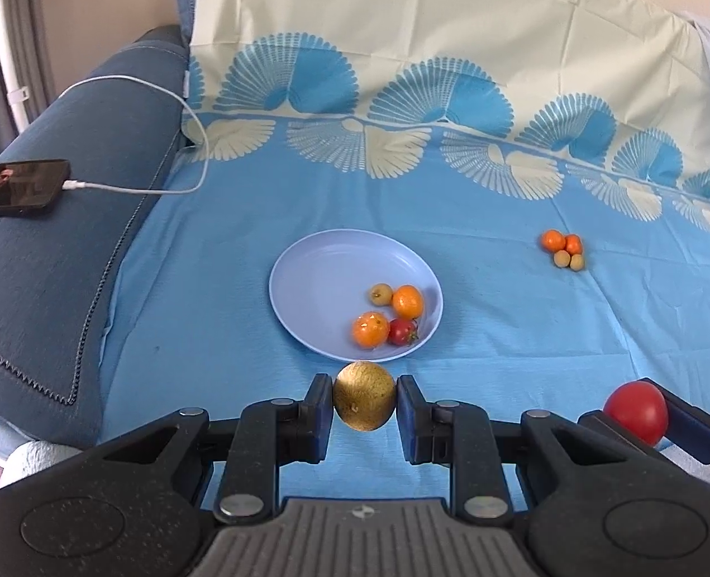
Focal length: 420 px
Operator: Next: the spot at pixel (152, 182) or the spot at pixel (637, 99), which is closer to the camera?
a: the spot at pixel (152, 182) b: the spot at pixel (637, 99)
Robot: a: the spot at pixel (152, 182)
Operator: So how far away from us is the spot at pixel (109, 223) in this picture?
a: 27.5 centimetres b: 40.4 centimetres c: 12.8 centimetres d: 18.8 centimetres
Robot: b: 40.4 centimetres
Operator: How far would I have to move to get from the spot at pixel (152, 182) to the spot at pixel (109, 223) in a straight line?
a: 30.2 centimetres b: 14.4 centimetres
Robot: b: 14.4 centimetres
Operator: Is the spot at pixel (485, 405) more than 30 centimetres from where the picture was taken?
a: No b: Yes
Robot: b: Yes
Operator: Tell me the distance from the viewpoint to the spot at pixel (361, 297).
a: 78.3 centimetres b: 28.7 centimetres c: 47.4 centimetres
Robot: c: 47.4 centimetres
